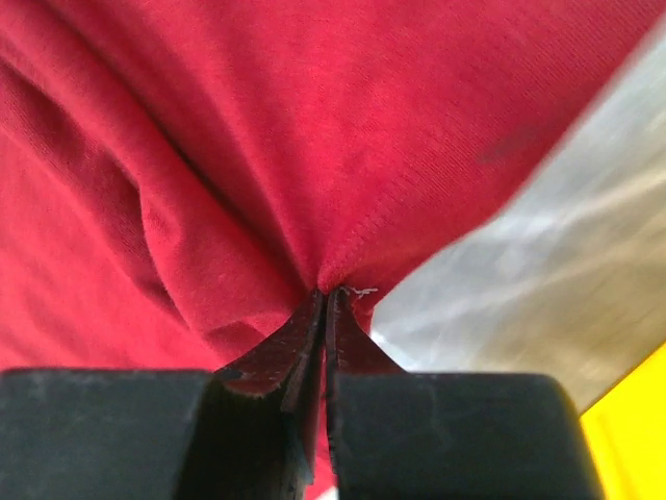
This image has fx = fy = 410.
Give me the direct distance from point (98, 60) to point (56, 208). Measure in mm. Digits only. 61
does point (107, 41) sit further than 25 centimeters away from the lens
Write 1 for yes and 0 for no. 0
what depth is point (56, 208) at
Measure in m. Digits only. 0.153
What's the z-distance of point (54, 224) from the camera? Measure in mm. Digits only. 156
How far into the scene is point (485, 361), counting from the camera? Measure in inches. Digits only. 6.3
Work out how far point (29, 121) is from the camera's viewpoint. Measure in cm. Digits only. 13.3
